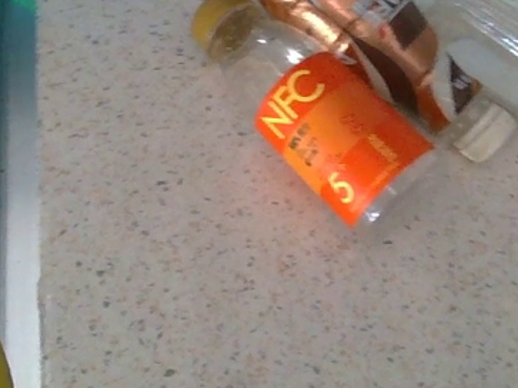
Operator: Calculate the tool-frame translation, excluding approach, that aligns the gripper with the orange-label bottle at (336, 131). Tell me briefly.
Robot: Move 2.6 centimetres to the right and 3.3 centimetres down.
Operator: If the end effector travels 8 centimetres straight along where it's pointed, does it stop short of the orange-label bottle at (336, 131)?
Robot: yes
